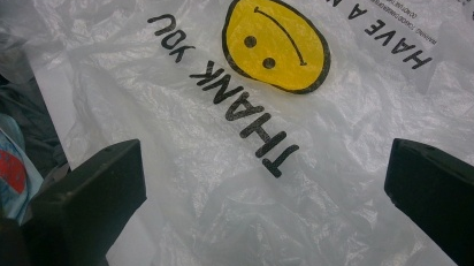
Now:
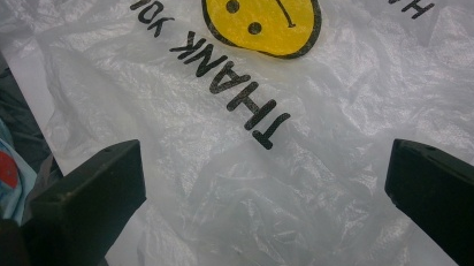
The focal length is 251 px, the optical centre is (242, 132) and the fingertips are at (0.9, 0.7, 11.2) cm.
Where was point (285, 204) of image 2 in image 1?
[292, 231]
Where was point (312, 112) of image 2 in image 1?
[319, 145]
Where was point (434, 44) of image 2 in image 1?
[431, 93]
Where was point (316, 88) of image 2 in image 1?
[323, 123]
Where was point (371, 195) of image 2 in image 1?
[371, 229]
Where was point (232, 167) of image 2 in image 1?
[243, 191]
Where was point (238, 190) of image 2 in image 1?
[247, 214]
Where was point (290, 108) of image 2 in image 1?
[299, 141]
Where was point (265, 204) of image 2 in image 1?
[272, 229]
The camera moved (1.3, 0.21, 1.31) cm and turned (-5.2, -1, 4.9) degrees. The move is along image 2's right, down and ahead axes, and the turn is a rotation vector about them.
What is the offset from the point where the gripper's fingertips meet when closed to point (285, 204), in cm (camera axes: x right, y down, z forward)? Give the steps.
Match in image 1: (292, 231)
Lens distortion: small
Corrected for the turn = (292, 231) rotated by (5.2, 1, -4.9) degrees = (302, 201)
Disparity in x = 302 − 285 = 17 px
Pixels from centre = 302 − 242 = 60 px
Depth = (focal length × move right − pixels from centre × move ahead) ÷ disparity = (251 × 1.3 − 60 × 1.31) ÷ 17 = (326.3 − 78.6) ÷ 17 = 247.7 ÷ 17 = 14.6 cm
Right of the camera = (x − centre x) × depth ÷ focal length = (285 − 242) × 14.6 ÷ 251 = 2.5 cm
Down from the camera = (y − centre y) × depth ÷ focal length = (204 − 132) × 14.6 ÷ 251 = 4.2 cm
From the fingertips = (right, down, depth) − fingertips = (2.5, 4.2, 14.6) − (0.9, 0.7, 11.2) = (1.6, 3.5, 3.4) cm
Between the fingers? no
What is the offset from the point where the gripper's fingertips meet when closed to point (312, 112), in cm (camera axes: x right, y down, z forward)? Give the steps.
Match in image 1: (319, 145)
Lens distortion: small
Corrected for the turn = (319, 145) rotated by (5.2, 1, -4.9) degrees = (324, 115)
Disparity in x = 324 − 312 = 12 px
Pixels from centre = 324 − 242 = 82 px
Depth = (focal length × move right − pixels from centre × move ahead) ÷ disparity = (251 × 1.3 − 82 × 1.31) ÷ 12 = (326.3 − 107.42) ÷ 12 = 218.88 ÷ 12 = 18.2 cm
Right of the camera = (x − centre x) × depth ÷ focal length = (312 − 242) × 18.2 ÷ 251 = 5.1 cm
Down from the camera = (y − centre y) × depth ÷ focal length = (112 − 132) × 18.2 ÷ 251 = -1.5 cm
From the fingertips = (right, down, depth) − fingertips = (5.1, -1.5, 18.2) − (0.9, 0.7, 11.2) = (4.2, -2.2, 7.0) cm
Between the fingers? no
